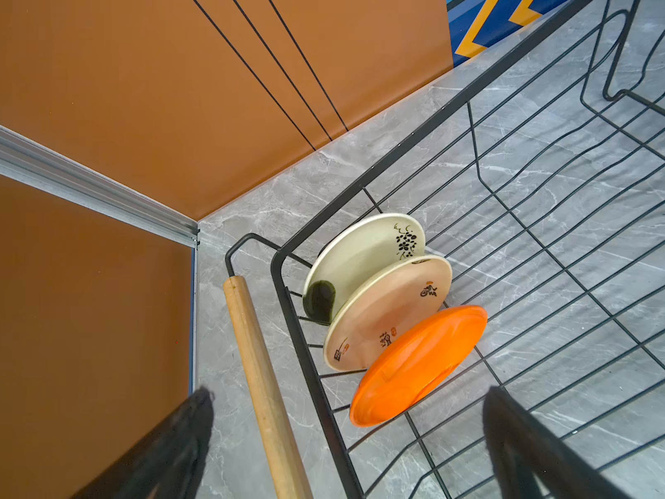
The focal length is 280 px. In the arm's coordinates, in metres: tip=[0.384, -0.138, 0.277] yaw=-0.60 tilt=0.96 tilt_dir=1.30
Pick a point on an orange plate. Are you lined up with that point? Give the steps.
Orange plate: pixel (426, 354)
Where the gripper would land if it went straight down: (440, 386)
Gap right in the image: about 0.003 m
Gap up in the image: about 0.026 m
Image right, in the arm's axes = (cos(yaw), sin(yaw)) = (cos(-0.60), sin(-0.60)) = (0.825, -0.565)
Image up, in the arm's axes = (-sin(yaw), cos(yaw)) = (0.565, 0.825)
Move = gap right * image right + gap up * image up = 0.003 * (0.825, -0.565) + 0.026 * (0.565, 0.825) = (0.017, 0.020) m
Target = tip + move = (0.384, -0.138) + (0.017, 0.020) = (0.401, -0.118) m
Length of the move = sqrt(0.017^2 + 0.020^2) = 0.026 m
Lined up (within 0.02 m)? 0.026 >= 0.02, so no
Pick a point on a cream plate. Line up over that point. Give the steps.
Cream plate: pixel (404, 293)
Where the gripper would land if it went straight down: (440, 386)
Gap right in the image: about -0.019 m
Gap up in the image: about 0.086 m
Image right, in the arm's axes = (cos(yaw), sin(yaw)) = (cos(-0.60), sin(-0.60)) = (0.825, -0.565)
Image up, in the arm's axes = (-sin(yaw), cos(yaw)) = (0.565, 0.825)
Move = gap right * image right + gap up * image up = -0.019 * (0.825, -0.565) + 0.086 * (0.565, 0.825) = (0.033, 0.082) m
Target = tip + move = (0.384, -0.138) + (0.033, 0.082) = (0.417, -0.056) m
Length of the move = sqrt(0.033^2 + 0.082^2) = 0.088 m
Already lined up (within 0.02 m)? 0.088 >= 0.02, so no
